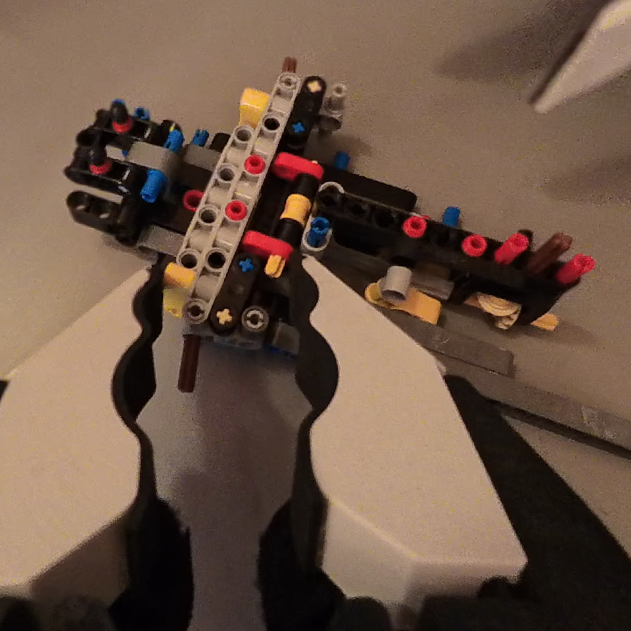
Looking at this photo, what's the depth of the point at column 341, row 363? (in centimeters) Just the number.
9.9
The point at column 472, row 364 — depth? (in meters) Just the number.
0.167
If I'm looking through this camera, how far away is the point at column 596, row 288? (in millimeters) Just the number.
191
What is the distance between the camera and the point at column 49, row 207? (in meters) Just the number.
0.176
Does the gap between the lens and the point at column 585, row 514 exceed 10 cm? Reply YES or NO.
NO
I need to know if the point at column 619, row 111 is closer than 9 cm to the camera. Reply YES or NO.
NO
